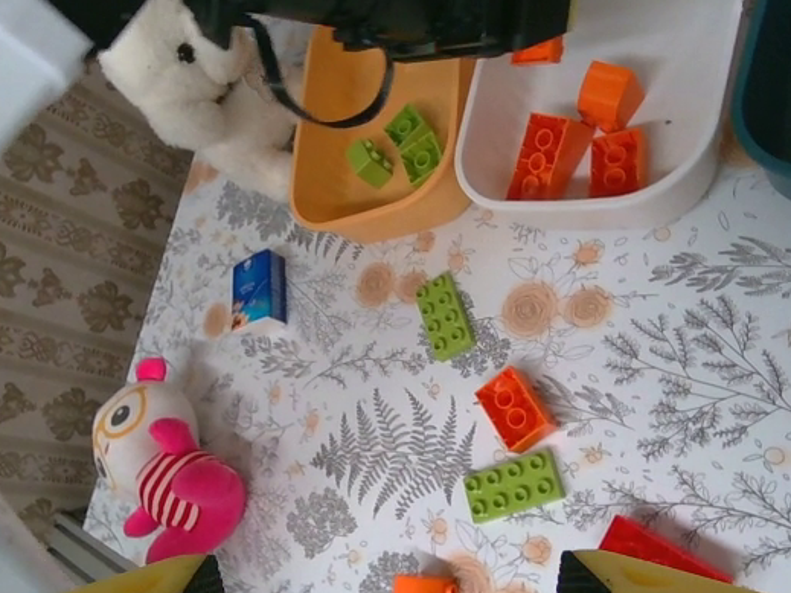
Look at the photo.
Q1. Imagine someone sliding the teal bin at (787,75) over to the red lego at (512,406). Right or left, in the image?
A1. left

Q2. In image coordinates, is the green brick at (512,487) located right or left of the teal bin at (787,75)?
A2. left

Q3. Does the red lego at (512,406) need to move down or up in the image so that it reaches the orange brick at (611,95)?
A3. up

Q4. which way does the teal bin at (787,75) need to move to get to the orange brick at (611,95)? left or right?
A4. left

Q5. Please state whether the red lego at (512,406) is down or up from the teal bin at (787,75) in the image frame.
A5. down

